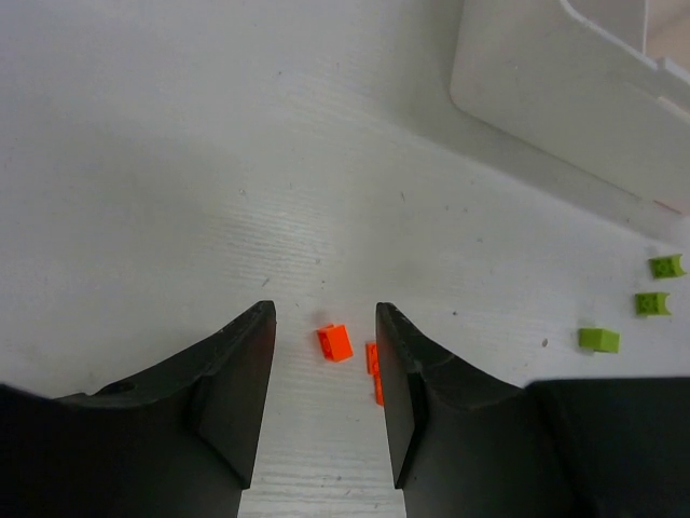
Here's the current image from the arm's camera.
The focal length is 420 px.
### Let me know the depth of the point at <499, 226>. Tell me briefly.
About 10.4 inches from the camera.

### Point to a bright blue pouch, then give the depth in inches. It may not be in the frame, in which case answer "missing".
missing

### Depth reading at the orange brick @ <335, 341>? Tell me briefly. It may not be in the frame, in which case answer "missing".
7.8 inches from the camera.

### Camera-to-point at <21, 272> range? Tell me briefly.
Roughly 6.6 inches.

